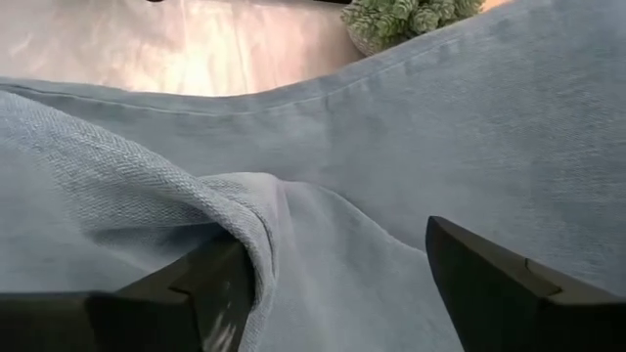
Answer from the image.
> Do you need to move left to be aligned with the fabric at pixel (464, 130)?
no
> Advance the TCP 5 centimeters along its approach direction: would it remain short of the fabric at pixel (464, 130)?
yes
